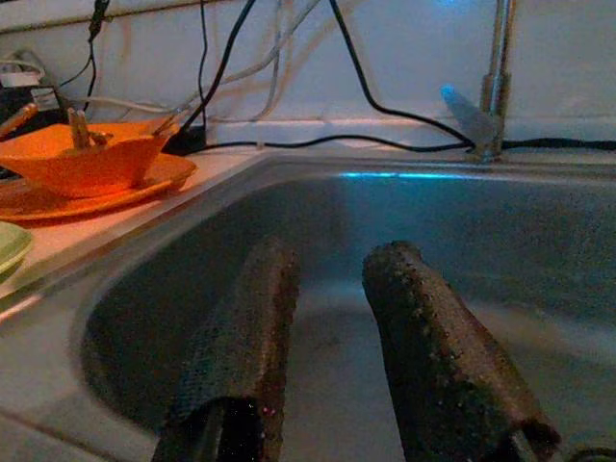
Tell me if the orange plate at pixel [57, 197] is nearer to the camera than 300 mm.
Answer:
Nope.
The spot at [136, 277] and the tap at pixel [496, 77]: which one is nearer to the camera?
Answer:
The spot at [136, 277].
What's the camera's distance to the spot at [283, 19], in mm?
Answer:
467 mm.
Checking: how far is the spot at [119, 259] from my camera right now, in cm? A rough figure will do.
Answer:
27 cm.
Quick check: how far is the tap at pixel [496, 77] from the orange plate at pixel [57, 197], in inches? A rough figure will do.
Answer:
18 in.
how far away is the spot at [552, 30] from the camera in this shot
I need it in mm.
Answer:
382 mm.
